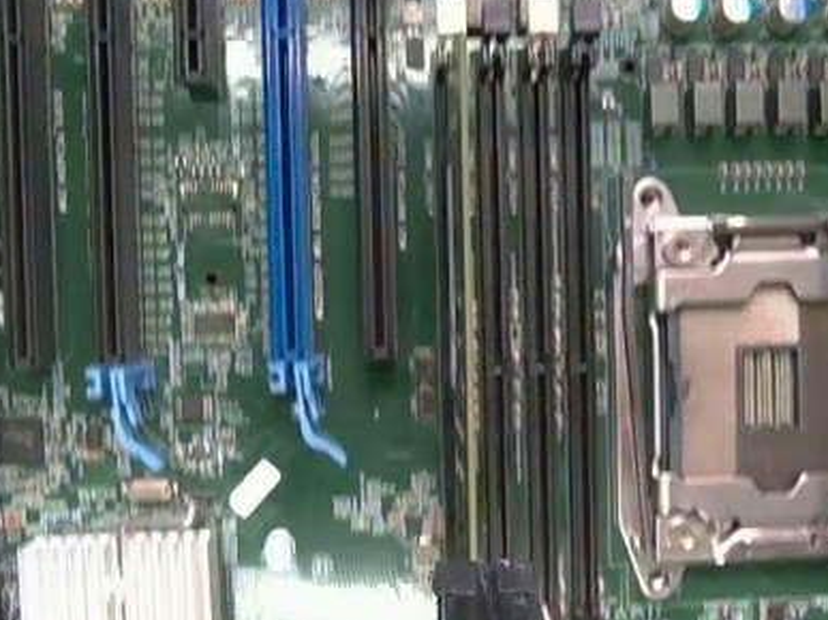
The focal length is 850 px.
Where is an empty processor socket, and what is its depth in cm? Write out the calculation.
Position in the image: (773, 388)
Edges: (755, 216), (772, 560)
Size in the image = sqrt((772 - 755)^2 + (560 - 216)^2) = 344 px
Real size ≈ 8.4 cm
Depth = focal length * real size / size in the image = 850 * 8.4 / 344 = 20.8 cm
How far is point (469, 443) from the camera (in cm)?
20.4
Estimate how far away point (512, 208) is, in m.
0.204
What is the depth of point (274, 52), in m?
0.195
